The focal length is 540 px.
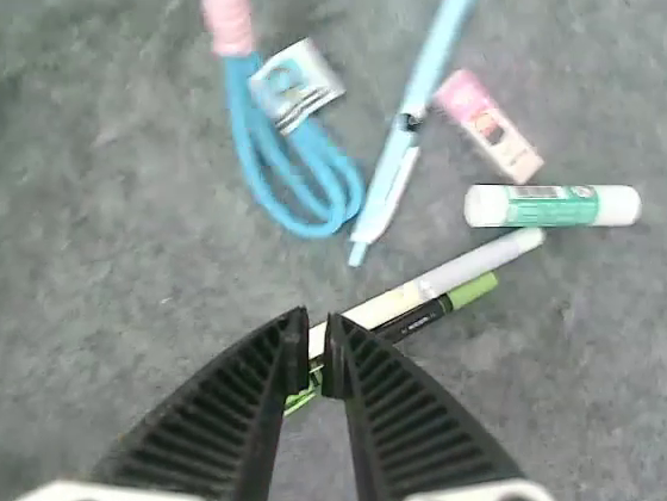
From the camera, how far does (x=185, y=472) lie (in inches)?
3.34

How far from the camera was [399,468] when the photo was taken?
0.284 feet

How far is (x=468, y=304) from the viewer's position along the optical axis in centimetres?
25.6

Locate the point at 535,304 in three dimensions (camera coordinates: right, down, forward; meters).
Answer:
(0.099, 0.027, 0.261)

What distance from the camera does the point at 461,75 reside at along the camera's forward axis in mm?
234

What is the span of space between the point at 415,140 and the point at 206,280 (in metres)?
0.114

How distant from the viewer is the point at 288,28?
236 mm

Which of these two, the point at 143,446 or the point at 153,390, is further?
the point at 153,390

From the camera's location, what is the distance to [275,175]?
0.240m

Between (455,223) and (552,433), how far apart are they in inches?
4.59

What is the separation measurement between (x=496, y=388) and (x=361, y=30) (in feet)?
0.590

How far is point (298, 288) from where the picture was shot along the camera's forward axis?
243mm

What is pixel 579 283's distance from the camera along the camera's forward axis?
26.5cm

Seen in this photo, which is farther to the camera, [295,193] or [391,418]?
[295,193]

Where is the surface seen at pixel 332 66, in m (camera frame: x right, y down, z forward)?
(0.000, -0.082, 0.240)

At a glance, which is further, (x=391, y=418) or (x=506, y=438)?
(x=506, y=438)

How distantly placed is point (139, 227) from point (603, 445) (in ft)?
0.814

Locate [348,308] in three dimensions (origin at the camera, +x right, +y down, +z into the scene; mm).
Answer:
(7, 27, 247)

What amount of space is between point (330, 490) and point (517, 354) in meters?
0.110

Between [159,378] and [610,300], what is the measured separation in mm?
220

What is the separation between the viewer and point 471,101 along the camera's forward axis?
0.236 m
